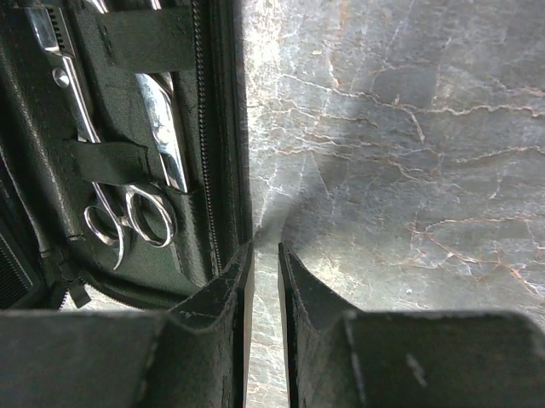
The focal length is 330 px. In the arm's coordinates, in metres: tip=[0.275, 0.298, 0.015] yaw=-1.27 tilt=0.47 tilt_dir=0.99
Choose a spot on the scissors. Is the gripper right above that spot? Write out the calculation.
Scissors: at (48, 21)
Going straight down, the gripper lands at: (269, 245)
Offset right in the image ≈ -0.078 m
Offset up in the image ≈ 0.091 m
Image right, in the arm's axes = (cos(yaw), sin(yaw)) = (cos(-1.27), sin(-1.27)) = (0.296, -0.955)
Image up, in the arm's axes = (-sin(yaw), cos(yaw)) = (0.955, 0.296)
Move = offset right × image right + offset up × image up = -0.078 × (0.296, -0.955) + 0.091 × (0.955, 0.296) = (0.064, 0.101) m
New position = tip + move = (0.275, 0.298) + (0.064, 0.101) = (0.339, 0.399) m
Length of the move = √(0.064² + 0.101²) = 0.120 m
Lined up (within 0.02 m)? 0.120 ≥ 0.02, so no
